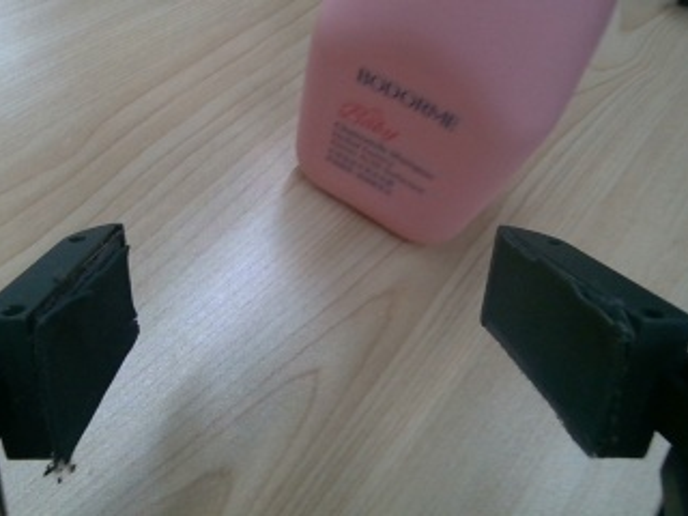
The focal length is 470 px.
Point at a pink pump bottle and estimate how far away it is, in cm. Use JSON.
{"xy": [441, 78], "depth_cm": 11.1}
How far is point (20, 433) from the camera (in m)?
0.074
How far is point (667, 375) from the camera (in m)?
0.069
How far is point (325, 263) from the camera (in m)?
0.164
